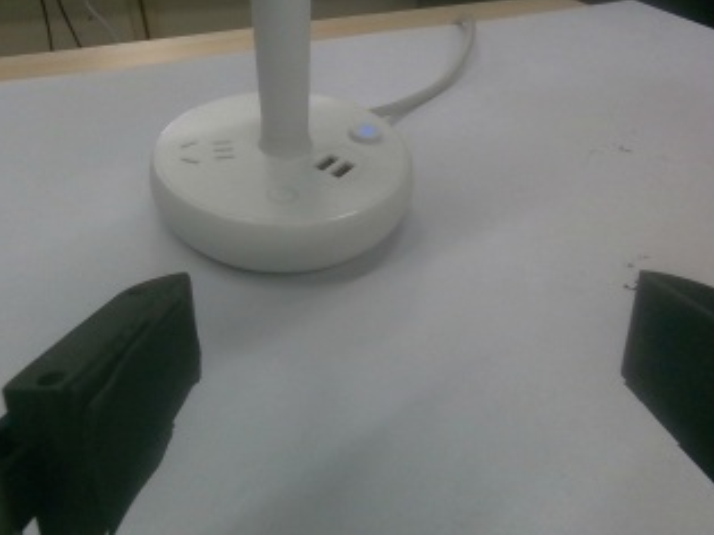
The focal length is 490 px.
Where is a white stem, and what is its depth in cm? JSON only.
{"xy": [291, 30], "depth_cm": 18.2}
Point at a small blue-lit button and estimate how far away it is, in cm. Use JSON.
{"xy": [363, 132], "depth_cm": 23.4}
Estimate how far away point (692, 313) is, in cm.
6.9
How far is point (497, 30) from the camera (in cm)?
45.6
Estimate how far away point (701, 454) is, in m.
0.07
